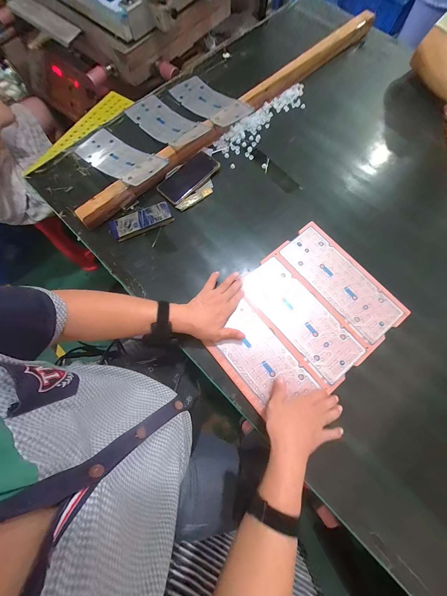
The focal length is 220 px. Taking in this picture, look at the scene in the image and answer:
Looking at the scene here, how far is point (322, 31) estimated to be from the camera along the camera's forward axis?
2.925ft

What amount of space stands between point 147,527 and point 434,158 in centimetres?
96.2

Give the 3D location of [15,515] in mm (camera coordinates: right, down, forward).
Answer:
(-150, 156, 160)

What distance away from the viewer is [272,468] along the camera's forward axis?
32.3 cm

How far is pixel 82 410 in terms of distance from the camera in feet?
0.855

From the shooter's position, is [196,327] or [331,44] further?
[331,44]

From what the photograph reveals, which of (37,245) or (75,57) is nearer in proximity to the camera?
(75,57)

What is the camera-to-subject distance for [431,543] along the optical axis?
42.6 cm

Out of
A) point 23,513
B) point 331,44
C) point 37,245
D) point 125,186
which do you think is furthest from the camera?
point 37,245

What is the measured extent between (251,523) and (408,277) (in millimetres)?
724

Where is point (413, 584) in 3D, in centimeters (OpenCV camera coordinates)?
(30.1, 45.4, 35.2)

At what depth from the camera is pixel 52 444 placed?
0.679 ft

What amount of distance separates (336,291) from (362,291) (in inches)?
2.26

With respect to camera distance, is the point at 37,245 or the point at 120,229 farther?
the point at 37,245

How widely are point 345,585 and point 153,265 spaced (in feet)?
3.877

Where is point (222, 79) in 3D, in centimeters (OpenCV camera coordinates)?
(-0.2, -72.1, 73.3)

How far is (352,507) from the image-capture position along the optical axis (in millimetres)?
574

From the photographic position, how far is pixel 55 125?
4.088 feet

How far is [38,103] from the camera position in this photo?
1.061 m

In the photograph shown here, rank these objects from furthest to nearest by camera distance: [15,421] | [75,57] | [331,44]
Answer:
[75,57]
[331,44]
[15,421]

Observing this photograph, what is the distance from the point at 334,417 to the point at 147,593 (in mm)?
344

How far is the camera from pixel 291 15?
2.520 ft

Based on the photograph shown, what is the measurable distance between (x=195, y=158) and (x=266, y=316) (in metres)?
0.457
